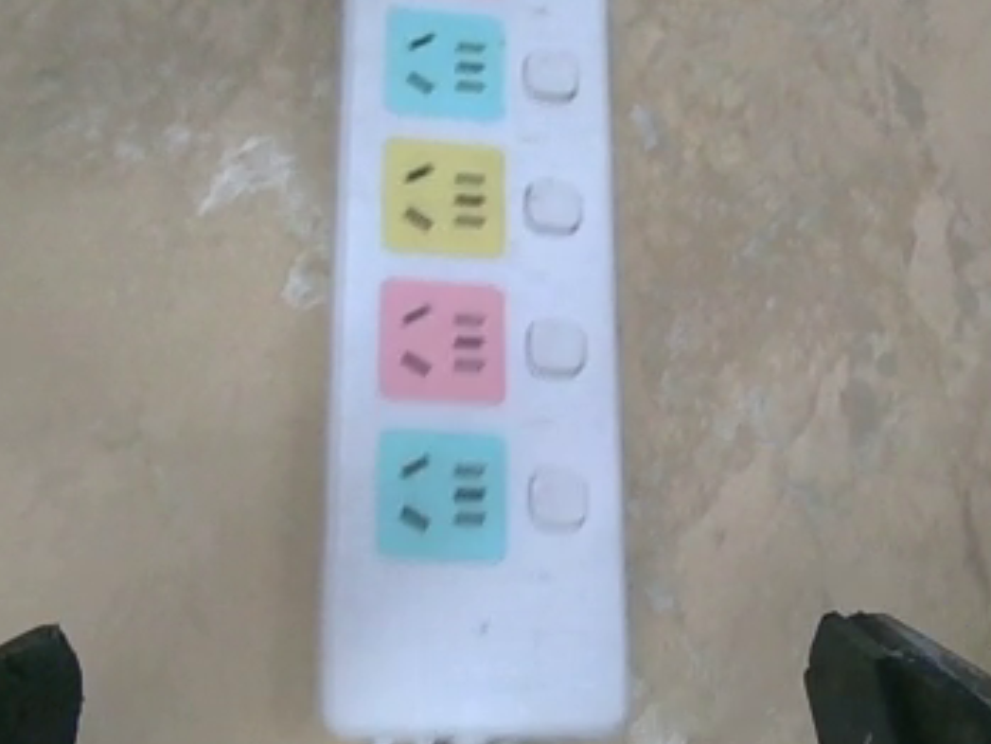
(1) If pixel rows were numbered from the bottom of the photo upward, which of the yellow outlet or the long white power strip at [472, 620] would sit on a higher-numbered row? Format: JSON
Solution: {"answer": "the yellow outlet"}
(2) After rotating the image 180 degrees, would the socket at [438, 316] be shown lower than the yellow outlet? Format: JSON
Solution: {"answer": "no"}
